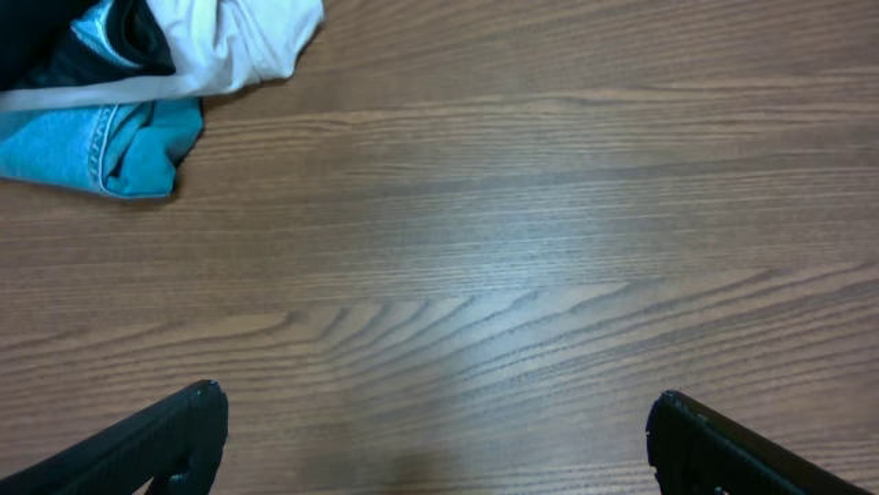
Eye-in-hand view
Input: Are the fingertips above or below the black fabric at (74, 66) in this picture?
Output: below
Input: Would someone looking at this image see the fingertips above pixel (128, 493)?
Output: yes
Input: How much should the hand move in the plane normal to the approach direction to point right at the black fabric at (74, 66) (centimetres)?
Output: 24.8 centimetres left / 5.1 centimetres up
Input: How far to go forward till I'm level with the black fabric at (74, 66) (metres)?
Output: 0.251 metres
